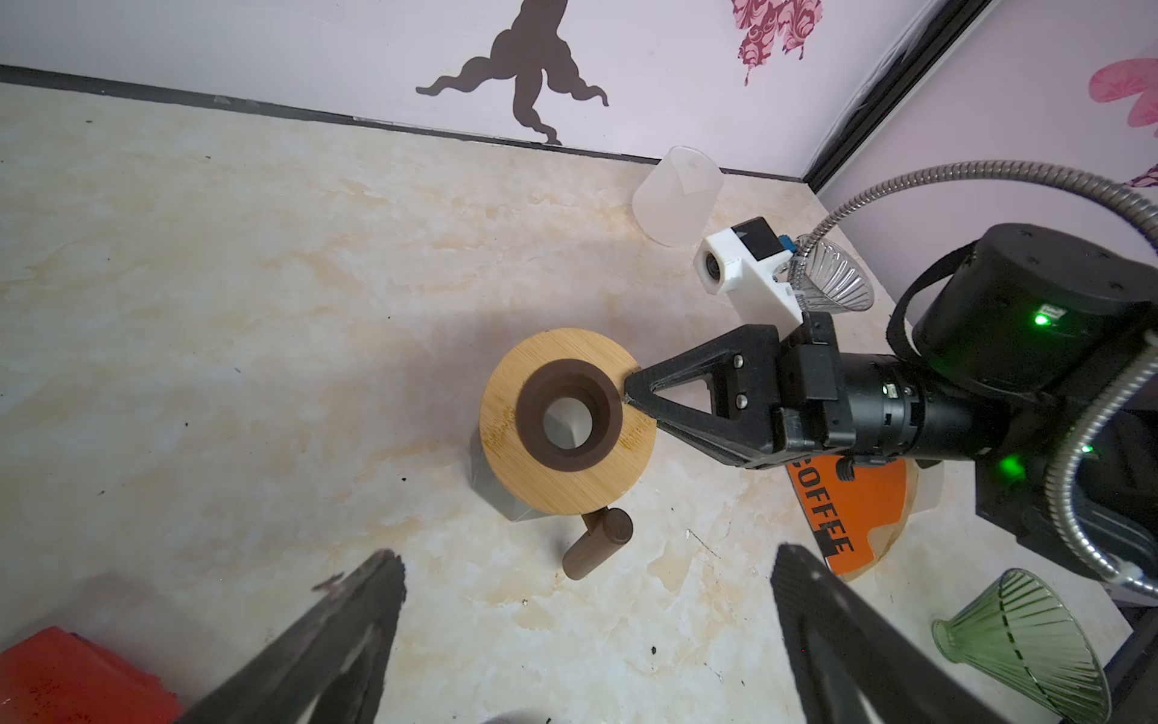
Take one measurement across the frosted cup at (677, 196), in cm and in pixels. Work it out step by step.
Real size ≈ 9.0 cm
Edge pixels: (649, 174), (707, 221)
Apparent size = √((707 − 649)² + (221 − 174)²) = 75 px
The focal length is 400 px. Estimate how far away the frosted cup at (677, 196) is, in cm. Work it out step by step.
Depth = focal length × real size / apparent size = 400 × 9.0 / 75 = 48.0 cm
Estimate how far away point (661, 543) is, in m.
0.330
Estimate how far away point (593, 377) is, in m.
0.250
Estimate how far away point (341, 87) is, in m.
0.459
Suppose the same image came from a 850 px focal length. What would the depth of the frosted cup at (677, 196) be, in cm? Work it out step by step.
Depth = focal length × real size / apparent size = 850 × 9.0 / 75 = 102.0 cm
